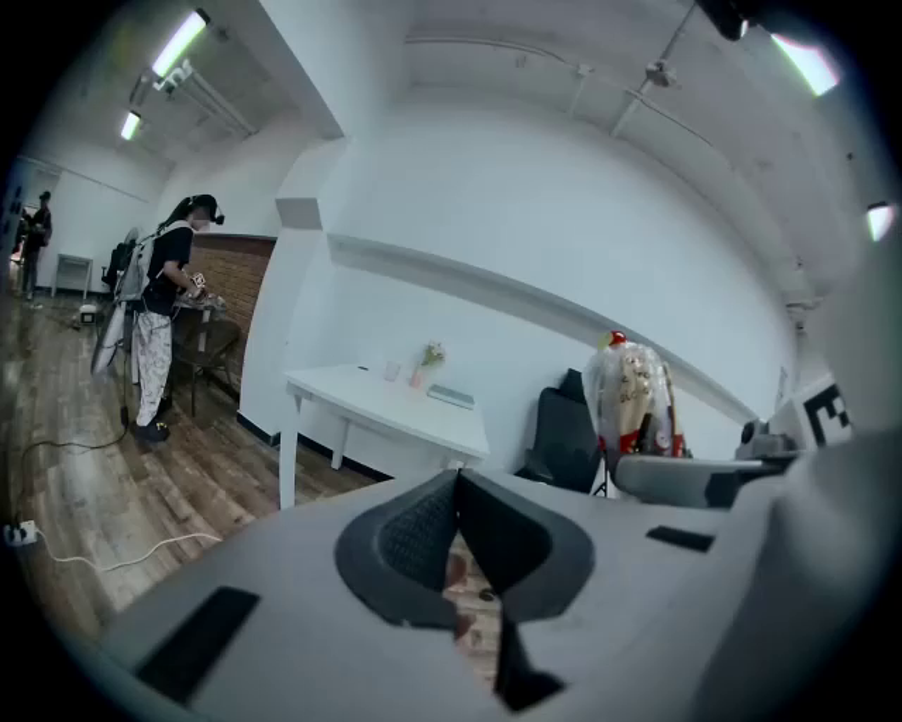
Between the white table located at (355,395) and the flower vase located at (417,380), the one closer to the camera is the white table.
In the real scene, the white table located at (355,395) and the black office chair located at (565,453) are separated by 1114 millimetres, point to point.
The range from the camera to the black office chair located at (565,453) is 1053 millimetres.
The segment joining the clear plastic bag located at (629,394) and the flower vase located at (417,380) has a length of 1068 millimetres.
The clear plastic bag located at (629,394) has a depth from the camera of 136 millimetres.
